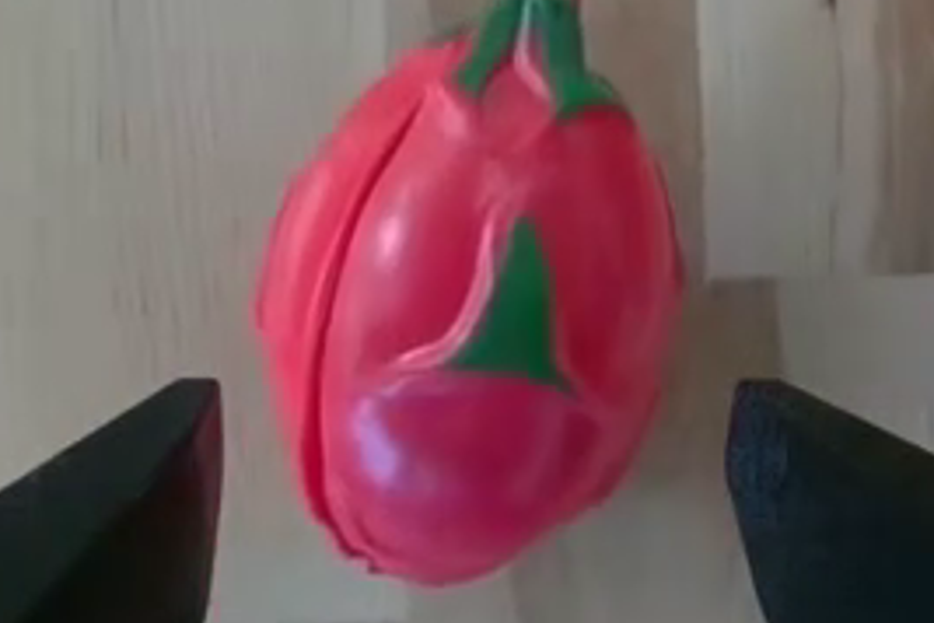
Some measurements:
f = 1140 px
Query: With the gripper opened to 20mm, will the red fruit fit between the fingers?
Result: no
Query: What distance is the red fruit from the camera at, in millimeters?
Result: 111mm
